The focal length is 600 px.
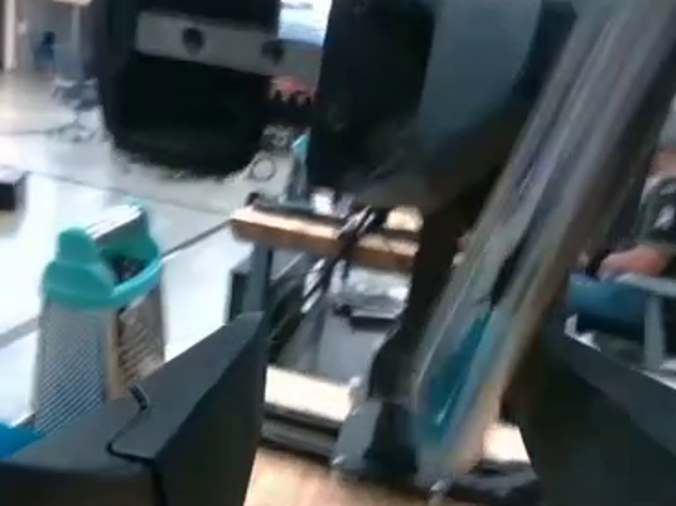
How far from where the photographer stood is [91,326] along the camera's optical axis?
508 mm

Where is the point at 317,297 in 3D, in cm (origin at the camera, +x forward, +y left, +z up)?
(262.5, 8.9, -19.4)

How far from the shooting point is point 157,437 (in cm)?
6.4

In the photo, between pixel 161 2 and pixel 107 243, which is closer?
pixel 161 2

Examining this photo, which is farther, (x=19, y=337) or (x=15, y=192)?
(x=15, y=192)

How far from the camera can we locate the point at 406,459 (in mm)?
643

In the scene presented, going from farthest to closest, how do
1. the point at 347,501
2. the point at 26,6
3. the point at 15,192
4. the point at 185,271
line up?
the point at 26,6 > the point at 15,192 > the point at 185,271 > the point at 347,501

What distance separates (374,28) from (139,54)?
2.42 inches

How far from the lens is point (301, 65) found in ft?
0.466

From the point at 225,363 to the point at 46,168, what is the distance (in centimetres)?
516.6

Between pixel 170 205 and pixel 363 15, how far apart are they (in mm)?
4480

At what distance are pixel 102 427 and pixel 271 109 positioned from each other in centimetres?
10.4

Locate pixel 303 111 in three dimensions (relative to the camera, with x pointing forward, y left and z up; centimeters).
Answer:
(15.2, 0.9, 3.6)

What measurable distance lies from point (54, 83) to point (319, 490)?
5203 mm

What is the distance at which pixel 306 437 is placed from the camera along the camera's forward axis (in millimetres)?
689

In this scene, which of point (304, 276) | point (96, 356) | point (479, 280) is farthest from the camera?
point (304, 276)

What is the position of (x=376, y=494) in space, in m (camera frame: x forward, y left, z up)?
(0.630, -0.041, -0.255)

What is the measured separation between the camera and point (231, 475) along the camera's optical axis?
82mm

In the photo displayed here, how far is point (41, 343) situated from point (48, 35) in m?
5.177

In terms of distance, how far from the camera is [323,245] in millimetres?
1695

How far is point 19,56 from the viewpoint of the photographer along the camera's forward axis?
4.725 metres

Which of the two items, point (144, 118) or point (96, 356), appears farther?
point (96, 356)

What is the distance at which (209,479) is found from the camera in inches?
2.87
